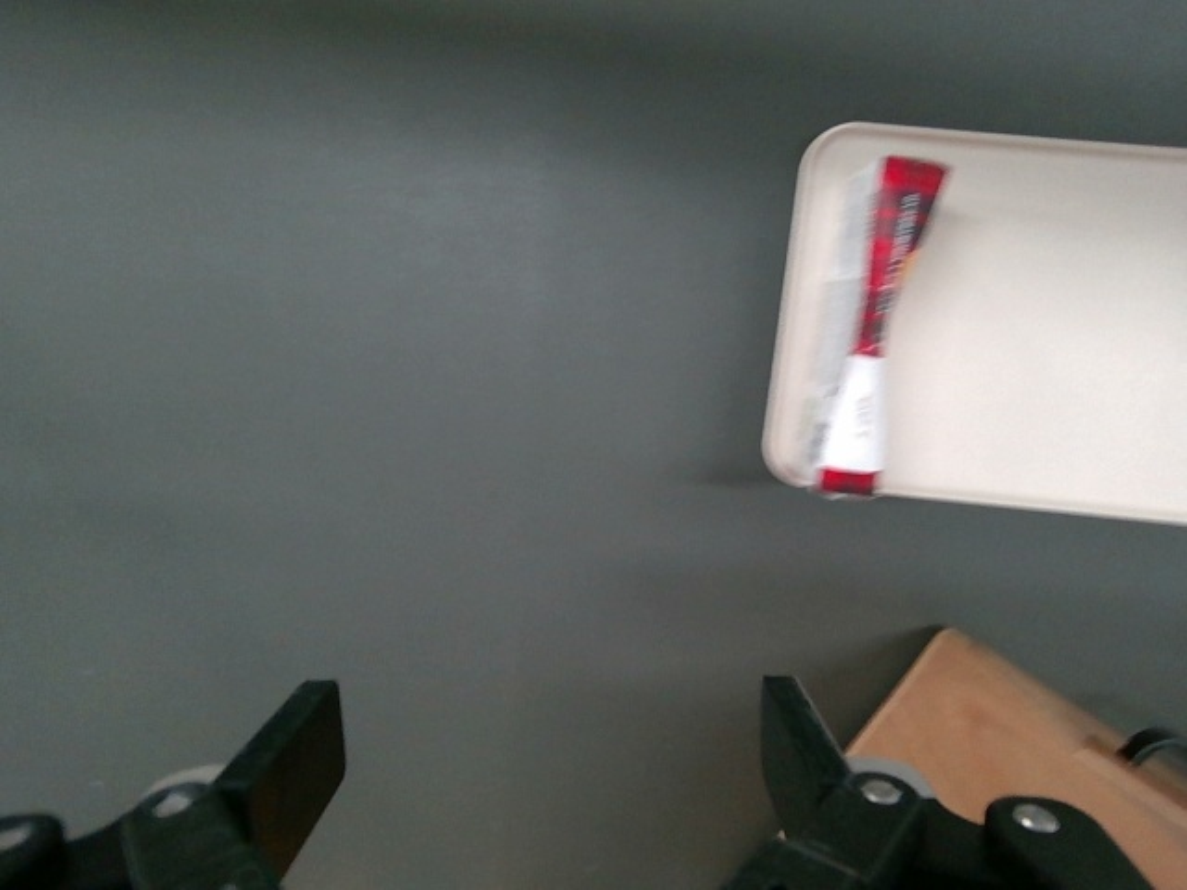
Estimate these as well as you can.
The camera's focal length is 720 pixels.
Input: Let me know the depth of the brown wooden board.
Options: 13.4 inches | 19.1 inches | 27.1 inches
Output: 19.1 inches
